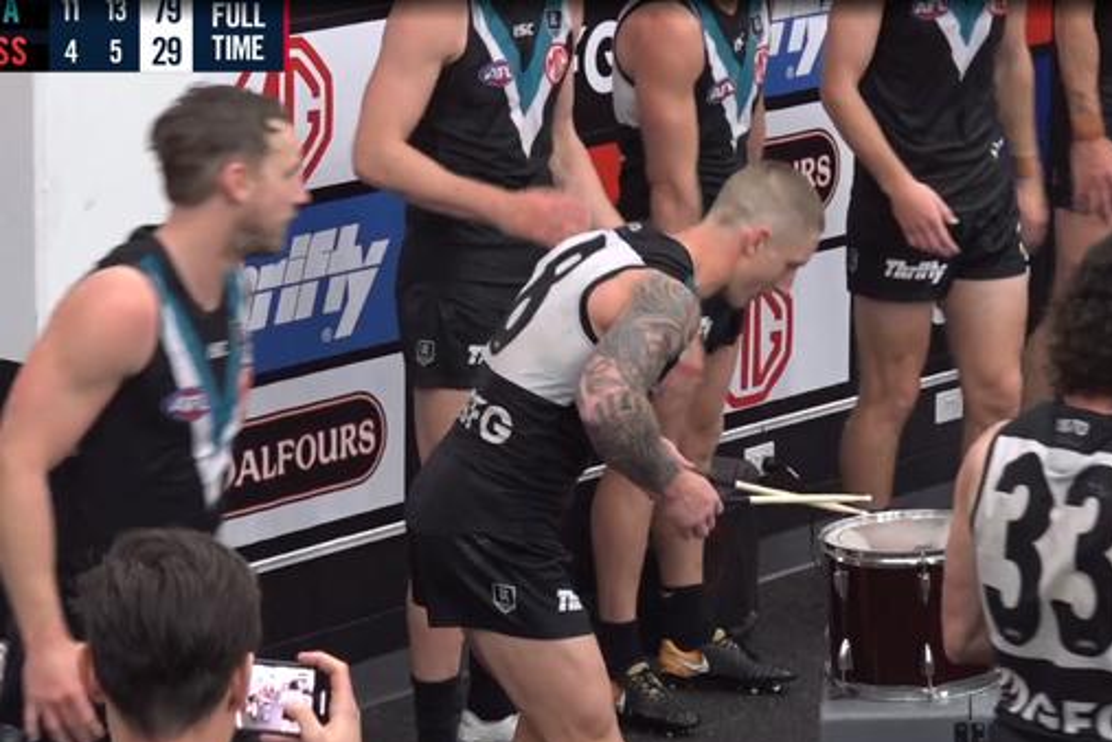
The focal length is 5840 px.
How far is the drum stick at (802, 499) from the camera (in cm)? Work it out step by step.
Endpoints: (734, 490), (867, 505)
Actual size ≈ 30.3 cm
Apparent size = √((867 − 734)² + (505 − 490)²) = 134 px
Depth = focal length × actual size / apparent size = 5840 × 30.3 / 134 = 1320.5 cm
